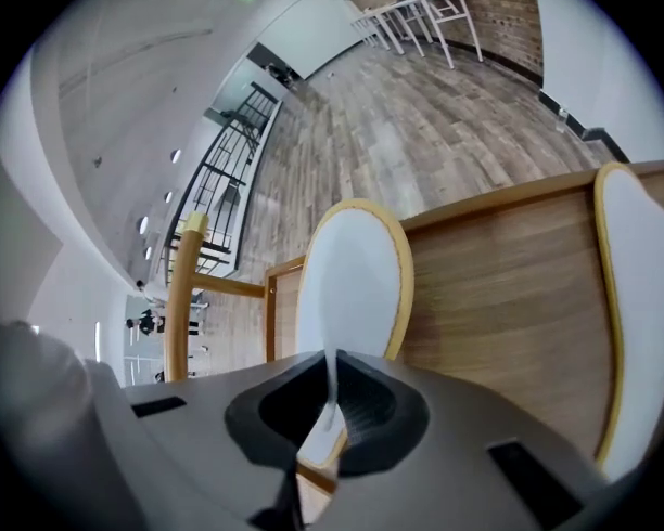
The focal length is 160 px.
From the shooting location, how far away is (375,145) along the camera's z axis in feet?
3.598

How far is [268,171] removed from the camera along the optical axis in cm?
241.4

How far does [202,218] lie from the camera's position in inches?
7.11

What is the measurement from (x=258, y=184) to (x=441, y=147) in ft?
8.847

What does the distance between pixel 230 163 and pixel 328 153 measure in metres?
2.865

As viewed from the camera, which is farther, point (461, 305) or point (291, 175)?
point (291, 175)

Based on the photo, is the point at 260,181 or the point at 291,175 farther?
the point at 260,181

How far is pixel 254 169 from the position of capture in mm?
2869

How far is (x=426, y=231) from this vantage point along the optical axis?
123mm

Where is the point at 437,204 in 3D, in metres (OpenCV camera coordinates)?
(0.541, -0.319, 0.736)

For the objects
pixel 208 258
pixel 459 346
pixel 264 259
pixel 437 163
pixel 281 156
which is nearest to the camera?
pixel 459 346

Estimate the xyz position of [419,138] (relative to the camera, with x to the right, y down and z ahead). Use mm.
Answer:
(581, -860, 876)

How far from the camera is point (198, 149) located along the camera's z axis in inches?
164.89

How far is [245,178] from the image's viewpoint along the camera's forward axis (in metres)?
3.005

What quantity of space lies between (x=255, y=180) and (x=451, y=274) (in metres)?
3.483

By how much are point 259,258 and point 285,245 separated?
0.501m

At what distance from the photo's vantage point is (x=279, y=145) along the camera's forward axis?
2.520 metres

